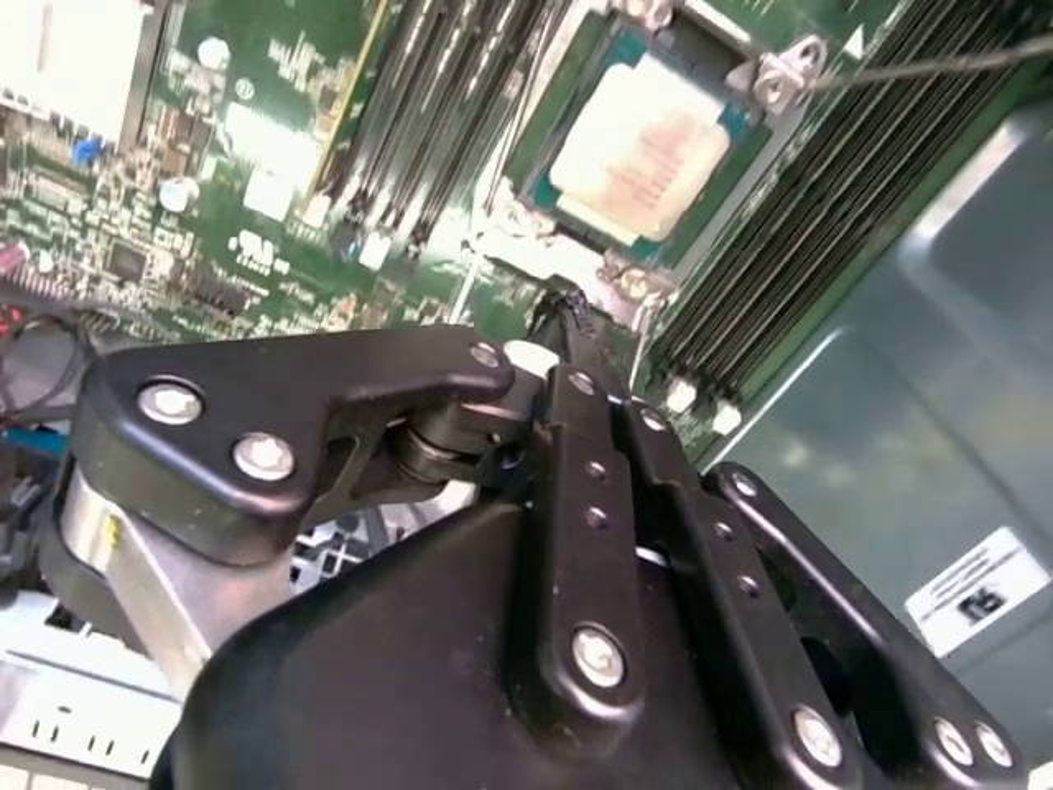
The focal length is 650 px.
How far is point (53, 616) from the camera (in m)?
0.212
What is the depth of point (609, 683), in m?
0.062
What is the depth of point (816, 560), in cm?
11.1
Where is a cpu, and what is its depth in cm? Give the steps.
Position in the image: (639, 158)
Edge pixels: (594, 228), (686, 80)
Apparent size = sqrt((686 - 594)^2 + (228 - 80)^2) = 174 px
True size: about 4.9 cm
Depth = focal length * true size / apparent size = 650 * 4.9 / 174 = 18.3 cm
